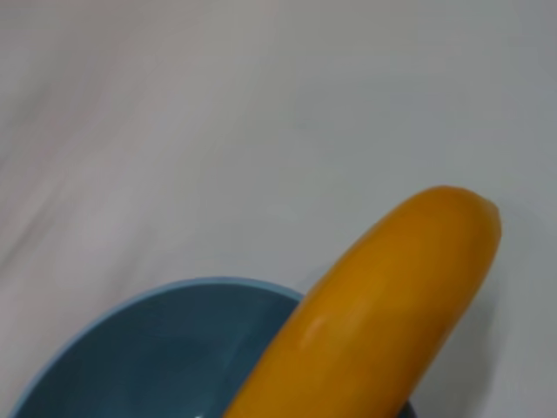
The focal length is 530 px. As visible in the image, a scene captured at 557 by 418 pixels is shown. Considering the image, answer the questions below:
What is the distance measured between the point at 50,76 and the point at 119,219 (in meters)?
0.188

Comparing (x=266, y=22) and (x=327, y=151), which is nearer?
(x=327, y=151)

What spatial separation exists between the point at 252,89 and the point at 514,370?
243 mm

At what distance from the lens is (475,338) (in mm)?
241

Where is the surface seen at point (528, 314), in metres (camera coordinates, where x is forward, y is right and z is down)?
(0.240, 0.110, 0.047)

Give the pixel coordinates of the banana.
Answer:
[374, 313]

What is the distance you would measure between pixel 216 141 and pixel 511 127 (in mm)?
182

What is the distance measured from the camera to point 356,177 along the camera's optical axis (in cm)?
30.6

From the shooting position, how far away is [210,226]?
1.043 feet

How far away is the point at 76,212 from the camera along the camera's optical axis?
0.356 metres

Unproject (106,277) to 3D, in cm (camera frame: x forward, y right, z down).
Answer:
(32.0, -10.7, 4.0)

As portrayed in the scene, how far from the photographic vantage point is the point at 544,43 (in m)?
0.320

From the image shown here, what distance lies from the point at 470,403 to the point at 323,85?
216mm

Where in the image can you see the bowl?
(147, 357)

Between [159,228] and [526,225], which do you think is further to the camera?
[159,228]

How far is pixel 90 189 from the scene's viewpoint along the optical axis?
36.5 cm

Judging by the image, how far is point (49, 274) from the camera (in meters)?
0.334

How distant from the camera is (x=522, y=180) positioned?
0.905ft

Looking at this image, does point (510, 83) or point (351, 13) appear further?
point (351, 13)
